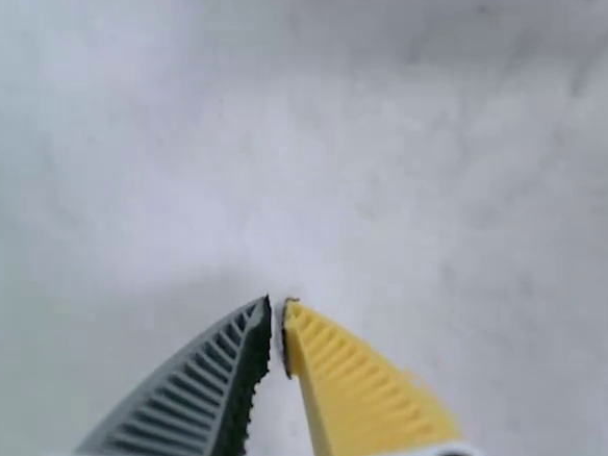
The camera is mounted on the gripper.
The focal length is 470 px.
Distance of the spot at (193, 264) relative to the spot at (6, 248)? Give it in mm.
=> 62 mm
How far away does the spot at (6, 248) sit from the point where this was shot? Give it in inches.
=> 6.0 in
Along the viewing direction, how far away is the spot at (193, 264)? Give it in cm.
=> 14.7 cm
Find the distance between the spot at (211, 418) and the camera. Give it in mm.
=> 86 mm
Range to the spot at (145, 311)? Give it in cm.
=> 14.7 cm
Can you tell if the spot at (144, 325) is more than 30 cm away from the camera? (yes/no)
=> No
